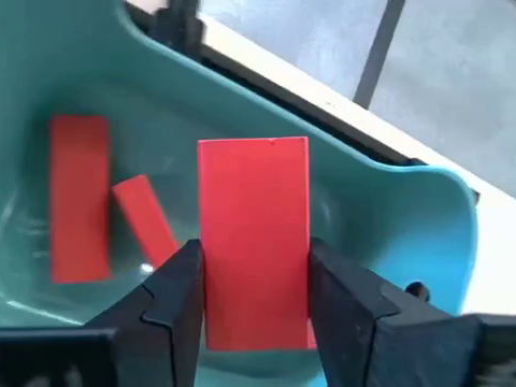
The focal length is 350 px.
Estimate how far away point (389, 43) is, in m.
1.433
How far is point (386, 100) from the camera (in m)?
1.446
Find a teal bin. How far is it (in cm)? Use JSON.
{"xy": [52, 57], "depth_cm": 13.5}
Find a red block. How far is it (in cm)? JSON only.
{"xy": [252, 170], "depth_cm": 9.2}
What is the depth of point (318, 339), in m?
0.087
